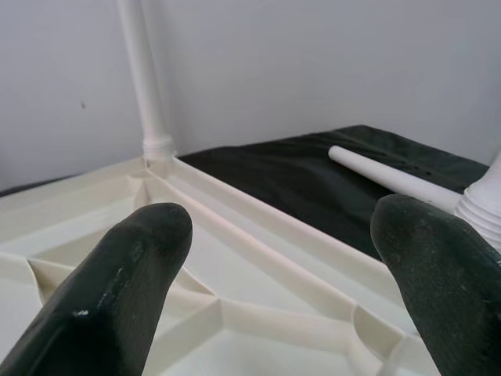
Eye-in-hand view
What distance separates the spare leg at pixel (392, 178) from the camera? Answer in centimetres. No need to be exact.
44 cm
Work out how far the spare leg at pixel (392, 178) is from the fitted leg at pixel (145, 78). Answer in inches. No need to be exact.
15 in
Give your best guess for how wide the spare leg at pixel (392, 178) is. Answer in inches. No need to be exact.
1 in
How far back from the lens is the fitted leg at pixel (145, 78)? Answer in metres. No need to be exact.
0.47 m
